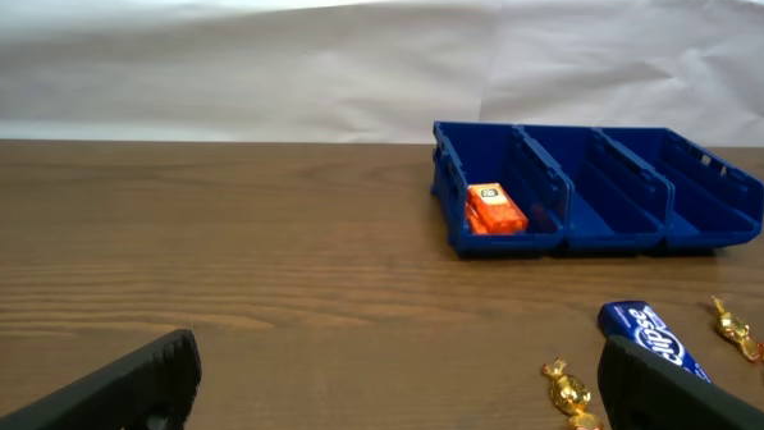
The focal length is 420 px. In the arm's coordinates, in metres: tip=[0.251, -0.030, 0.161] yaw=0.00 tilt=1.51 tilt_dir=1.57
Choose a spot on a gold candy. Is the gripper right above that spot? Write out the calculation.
Gold candy: pixel (568, 389)
Going straight down, the gripper lands: below the picture
Gap right in the picture: about 0.123 m
Gap up in the picture: about 0.118 m
Picture right, in the arm's axes = (cos(yaw), sin(yaw)) = (cos(0.00), sin(0.00)) = (1.000, 0.000)
Picture up, in the arm's axes = (-sin(yaw), cos(yaw)) = (0.000, 1.000)
Move = gap right * picture right + gap up * picture up = 0.123 * (1.000, 0.000) + 0.118 * (0.000, 1.000) = (0.123, 0.118) m
New position = tip + move = (0.251, -0.030) + (0.123, 0.118) = (0.374, 0.088) m
Length of the move = sqrt(0.123^2 + 0.118^2) = 0.170 m
Lined up (within 0.02 m)? 0.170 >= 0.02, so no
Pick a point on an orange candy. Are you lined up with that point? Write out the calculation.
Orange candy: pixel (499, 215)
Going straight down, the gripper lands: below the picture
Gap right in the picture: about 0.093 m
Gap up in the picture: about 0.271 m
Picture right, in the arm's axes = (cos(yaw), sin(yaw)) = (cos(0.00), sin(0.00)) = (1.000, 0.000)
Picture up, in the arm's axes = (-sin(yaw), cos(yaw)) = (0.000, 1.000)
Move = gap right * picture right + gap up * picture up = 0.093 * (1.000, 0.000) + 0.271 * (0.000, 1.000) = (0.093, 0.271) m
New position = tip + move = (0.251, -0.030) + (0.093, 0.271) = (0.344, 0.241) m
Length of the move = sqrt(0.093^2 + 0.271^2) = 0.287 m
Lined up (within 0.02 m)? 0.287 >= 0.02, so no
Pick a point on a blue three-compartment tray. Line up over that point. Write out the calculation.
Blue three-compartment tray: pixel (625, 190)
Going straight down, the gripper lands: below the picture
Gap right in the picture: about 0.236 m
Gap up in the picture: about 0.337 m
Picture right, in the arm's axes = (cos(yaw), sin(yaw)) = (cos(0.00), sin(0.00)) = (1.000, 0.000)
Picture up, in the arm's axes = (-sin(yaw), cos(yaw)) = (0.000, 1.000)
Move = gap right * picture right + gap up * picture up = 0.236 * (1.000, 0.000) + 0.337 * (0.000, 1.000) = (0.236, 0.337) m
New position = tip + move = (0.251, -0.030) + (0.236, 0.337) = (0.487, 0.307) m
Length of the move = sqrt(0.236^2 + 0.337^2) = 0.411 m
Lined up already (within 0.02 m)? 0.411 >= 0.02, so no
